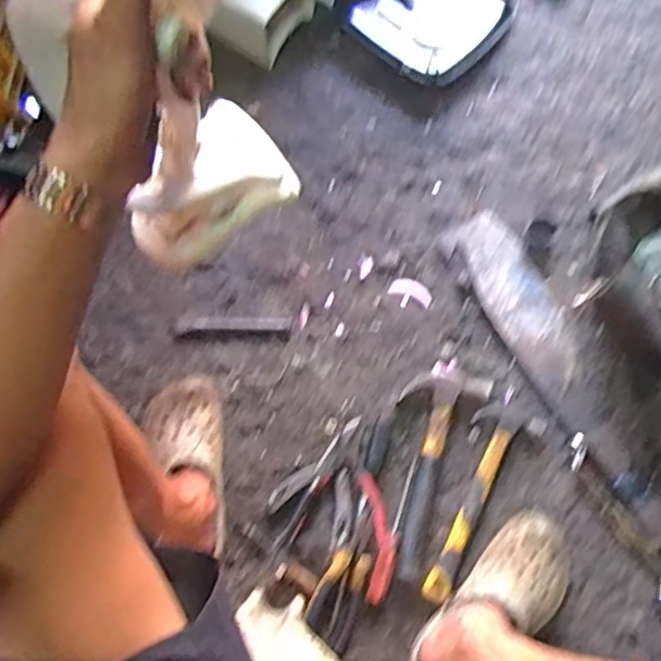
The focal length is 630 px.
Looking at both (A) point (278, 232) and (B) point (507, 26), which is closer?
(A) point (278, 232)

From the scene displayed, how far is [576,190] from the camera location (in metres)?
1.015

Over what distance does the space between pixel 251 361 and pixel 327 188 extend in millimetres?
311

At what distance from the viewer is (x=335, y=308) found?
0.962 m

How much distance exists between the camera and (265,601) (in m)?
0.827

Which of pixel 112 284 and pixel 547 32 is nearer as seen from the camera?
pixel 112 284

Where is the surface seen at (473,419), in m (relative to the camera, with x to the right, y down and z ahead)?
(0.207, 0.128, 0.909)

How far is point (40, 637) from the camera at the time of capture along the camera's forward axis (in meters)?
0.429

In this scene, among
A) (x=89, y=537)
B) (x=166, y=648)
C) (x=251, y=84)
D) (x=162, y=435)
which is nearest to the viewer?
(x=89, y=537)

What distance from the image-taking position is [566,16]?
1108 millimetres

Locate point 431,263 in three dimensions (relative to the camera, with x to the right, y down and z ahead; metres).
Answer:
(0.159, -0.106, 0.991)

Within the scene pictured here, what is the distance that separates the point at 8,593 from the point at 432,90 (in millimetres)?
944

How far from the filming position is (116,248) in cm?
94.9

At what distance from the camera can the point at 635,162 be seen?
1.024 meters

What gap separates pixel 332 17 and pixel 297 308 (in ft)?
1.724

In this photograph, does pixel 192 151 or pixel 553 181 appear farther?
pixel 553 181

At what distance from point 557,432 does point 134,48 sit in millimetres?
776

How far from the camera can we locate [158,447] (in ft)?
2.735

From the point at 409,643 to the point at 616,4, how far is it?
3.642 feet

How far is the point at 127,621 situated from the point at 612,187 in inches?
36.54

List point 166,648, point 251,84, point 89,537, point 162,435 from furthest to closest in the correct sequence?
point 251,84, point 162,435, point 166,648, point 89,537

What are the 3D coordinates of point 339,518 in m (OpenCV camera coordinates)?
(0.013, 0.255, 0.854)

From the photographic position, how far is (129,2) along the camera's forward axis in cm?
31.6
